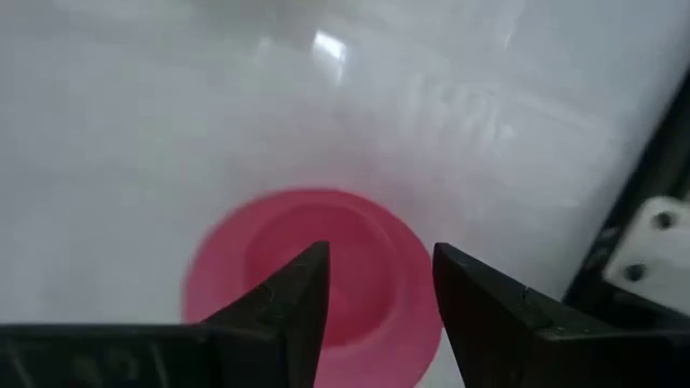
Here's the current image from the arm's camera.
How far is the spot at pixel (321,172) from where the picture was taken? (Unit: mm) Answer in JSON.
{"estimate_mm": 194}

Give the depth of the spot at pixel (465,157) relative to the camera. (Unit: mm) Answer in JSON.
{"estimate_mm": 192}

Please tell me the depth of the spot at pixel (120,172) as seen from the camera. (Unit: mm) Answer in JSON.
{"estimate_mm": 194}

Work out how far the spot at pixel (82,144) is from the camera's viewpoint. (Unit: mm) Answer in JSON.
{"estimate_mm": 191}

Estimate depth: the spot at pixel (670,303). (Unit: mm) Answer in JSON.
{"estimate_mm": 175}

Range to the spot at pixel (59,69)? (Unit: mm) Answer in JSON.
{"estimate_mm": 185}

